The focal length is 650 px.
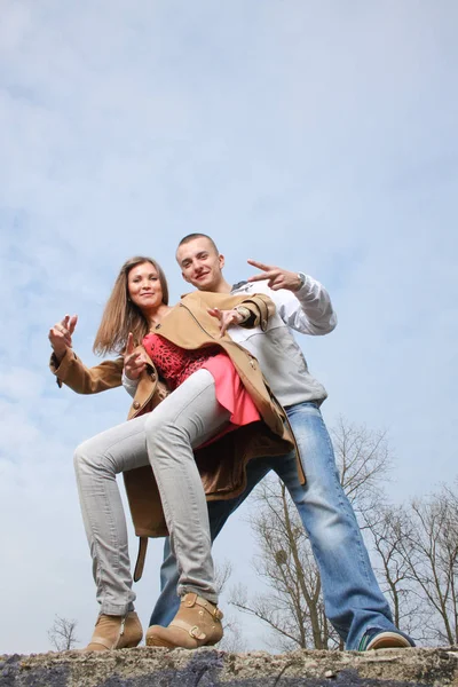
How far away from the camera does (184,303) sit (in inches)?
139

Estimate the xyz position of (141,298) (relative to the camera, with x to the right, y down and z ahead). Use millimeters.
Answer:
(-520, -269, 3854)

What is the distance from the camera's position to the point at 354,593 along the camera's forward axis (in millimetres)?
2812

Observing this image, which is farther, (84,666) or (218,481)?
(218,481)

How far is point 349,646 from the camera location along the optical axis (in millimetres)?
2729

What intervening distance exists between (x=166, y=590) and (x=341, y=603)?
3.07 feet

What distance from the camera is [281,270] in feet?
10.8

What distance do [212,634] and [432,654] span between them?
0.89 metres

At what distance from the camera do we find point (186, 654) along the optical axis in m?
2.11

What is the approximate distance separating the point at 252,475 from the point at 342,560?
0.74 metres

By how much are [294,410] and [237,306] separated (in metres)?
0.61

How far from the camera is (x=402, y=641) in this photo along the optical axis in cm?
250

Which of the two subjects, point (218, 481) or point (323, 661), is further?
point (218, 481)

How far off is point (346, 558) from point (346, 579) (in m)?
0.09

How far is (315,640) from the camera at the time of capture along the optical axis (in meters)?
14.5

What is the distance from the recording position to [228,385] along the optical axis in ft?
9.81

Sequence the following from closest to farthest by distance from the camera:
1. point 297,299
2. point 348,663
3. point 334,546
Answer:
point 348,663 < point 334,546 < point 297,299

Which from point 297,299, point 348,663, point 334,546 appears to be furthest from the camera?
point 297,299

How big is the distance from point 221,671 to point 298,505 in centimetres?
119

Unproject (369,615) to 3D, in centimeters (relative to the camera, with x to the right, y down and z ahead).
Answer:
(59, 115, 273)

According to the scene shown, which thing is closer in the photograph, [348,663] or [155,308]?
[348,663]

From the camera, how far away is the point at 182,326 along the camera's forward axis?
3389 millimetres

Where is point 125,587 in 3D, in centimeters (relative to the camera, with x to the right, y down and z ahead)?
(-45, 105, 279)
